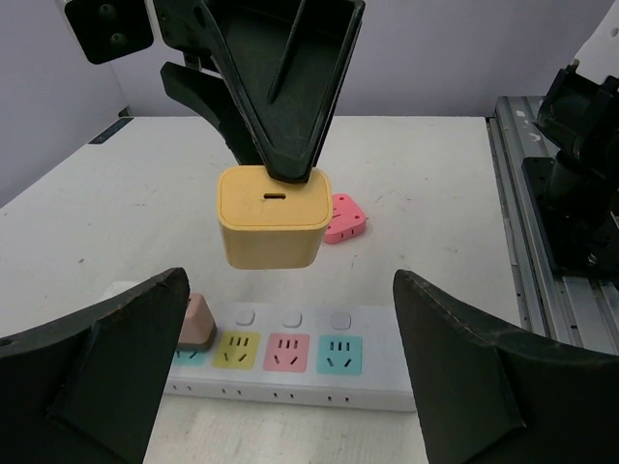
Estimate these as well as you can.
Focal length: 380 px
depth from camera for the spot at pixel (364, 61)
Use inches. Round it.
It's roughly 25 inches from the lens.
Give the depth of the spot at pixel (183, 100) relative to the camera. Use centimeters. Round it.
That's 22 centimeters.
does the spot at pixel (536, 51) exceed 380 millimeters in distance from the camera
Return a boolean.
true
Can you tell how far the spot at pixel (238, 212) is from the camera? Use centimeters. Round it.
I'd say 14 centimeters.
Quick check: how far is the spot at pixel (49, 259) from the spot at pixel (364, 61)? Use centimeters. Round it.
About 56 centimeters.
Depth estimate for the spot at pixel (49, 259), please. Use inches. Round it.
The camera is 18 inches from the spot at pixel (49, 259).
